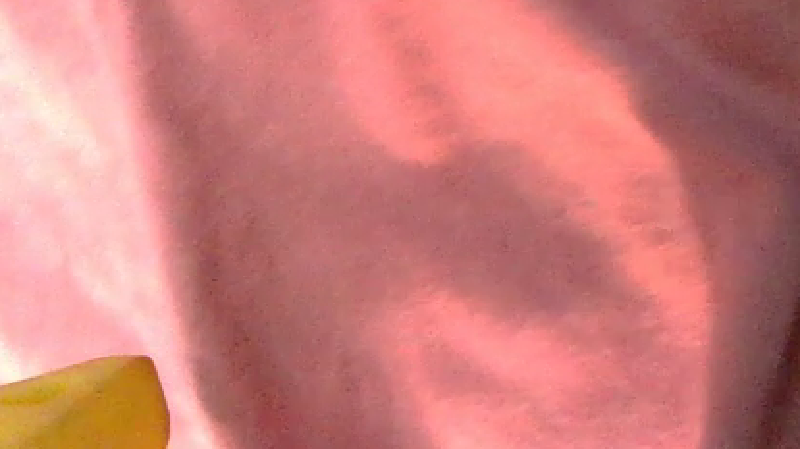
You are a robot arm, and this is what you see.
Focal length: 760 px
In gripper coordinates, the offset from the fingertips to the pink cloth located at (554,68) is 0.4 centimetres right, 3.5 centimetres up and 1.9 centimetres forward.
